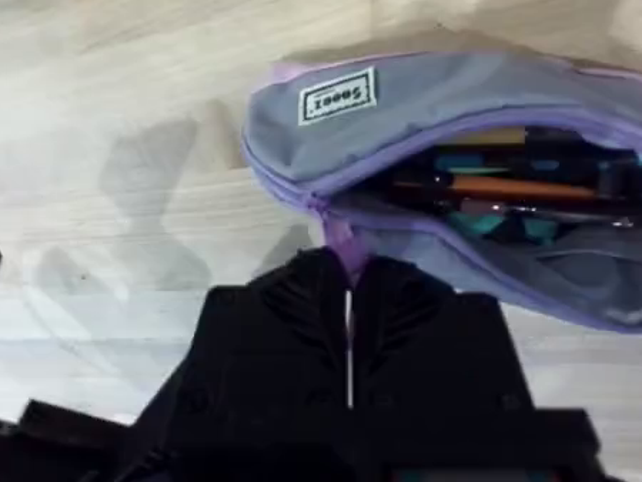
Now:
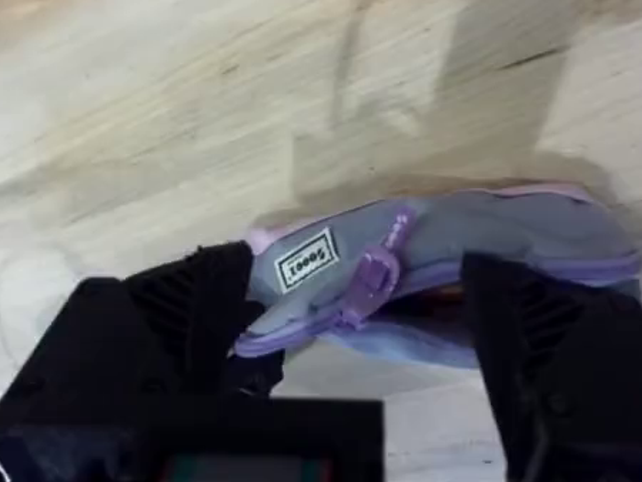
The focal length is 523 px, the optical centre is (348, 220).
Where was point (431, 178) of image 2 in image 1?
[504, 44]
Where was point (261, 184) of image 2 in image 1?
[306, 29]
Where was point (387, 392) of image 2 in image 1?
hidden
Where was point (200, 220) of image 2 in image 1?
[232, 63]
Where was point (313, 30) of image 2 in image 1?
out of view
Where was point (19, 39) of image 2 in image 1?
out of view
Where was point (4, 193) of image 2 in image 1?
[13, 6]
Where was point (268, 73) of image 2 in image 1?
out of view
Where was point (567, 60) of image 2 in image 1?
out of view
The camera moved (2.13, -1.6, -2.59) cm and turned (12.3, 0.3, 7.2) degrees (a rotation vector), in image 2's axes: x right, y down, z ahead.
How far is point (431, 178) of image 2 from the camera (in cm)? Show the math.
In image 1: (504, 44)
Lens distortion: small
Corrected for the turn = (504, 44) rotated by (-12.3, -0.3, -7.2) degrees = (478, 145)
Shift in x = 478 - 431 = 47 px
Pixels from centre = 478 - 348 = 130 px
Depth = (focal length * move right - pixels from centre * move ahead) / shift = (523 * 2.13 - 130 * (-2.59)) / 47 = (1113.99 - (-336.7)) / 47 = 1450.69 / 47 = 30.9 cm
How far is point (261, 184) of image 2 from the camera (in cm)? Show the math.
In image 1: (306, 29)
Lens distortion: small
Corrected for the turn = (306, 29) rotated by (-12.3, -0.3, -7.2) degrees = (290, 155)
Shift in x = 290 - 261 = 29 px
Pixels from centre = 290 - 348 = -58 px
Depth = (focal length * move right - pixels from centre * move ahead) / shift = (523 * 2.13 - (-58) * (-2.59)) / 29 = (1113.99 - 150.22) / 29 = 963.77 / 29 = 33.2 cm
